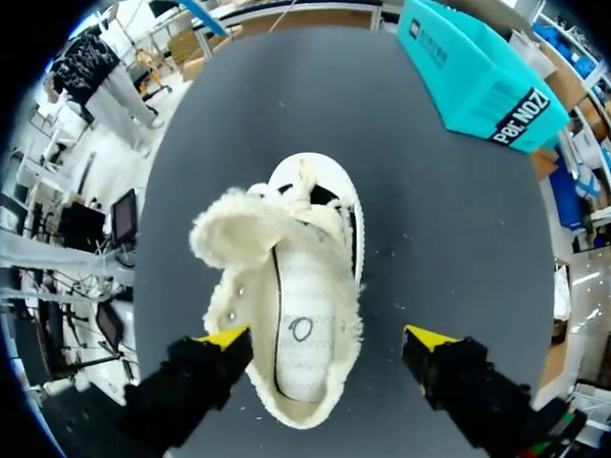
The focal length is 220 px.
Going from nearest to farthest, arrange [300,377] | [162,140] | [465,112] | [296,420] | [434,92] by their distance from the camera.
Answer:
1. [296,420]
2. [300,377]
3. [465,112]
4. [434,92]
5. [162,140]

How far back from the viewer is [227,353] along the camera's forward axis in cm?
6.9

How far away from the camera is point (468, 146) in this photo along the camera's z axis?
0.237 metres

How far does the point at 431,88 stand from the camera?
25.7 cm

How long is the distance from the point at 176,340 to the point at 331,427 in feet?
0.716

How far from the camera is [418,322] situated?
0.616ft

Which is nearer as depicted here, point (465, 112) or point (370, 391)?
point (370, 391)

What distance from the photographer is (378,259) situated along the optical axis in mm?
211

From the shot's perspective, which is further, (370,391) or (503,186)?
(503,186)

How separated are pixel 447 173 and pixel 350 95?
0.182 m

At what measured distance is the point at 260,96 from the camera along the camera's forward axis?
0.294 m

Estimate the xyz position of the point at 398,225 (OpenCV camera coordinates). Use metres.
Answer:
(0.100, -0.004, 0.217)

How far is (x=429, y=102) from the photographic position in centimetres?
26.4

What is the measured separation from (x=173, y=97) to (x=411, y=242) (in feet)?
1.748

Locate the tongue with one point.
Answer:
(241, 243)

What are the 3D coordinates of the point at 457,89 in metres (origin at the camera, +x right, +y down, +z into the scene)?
(0.199, -0.201, 0.191)

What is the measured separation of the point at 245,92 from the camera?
0.303m

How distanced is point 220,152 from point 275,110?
0.099m
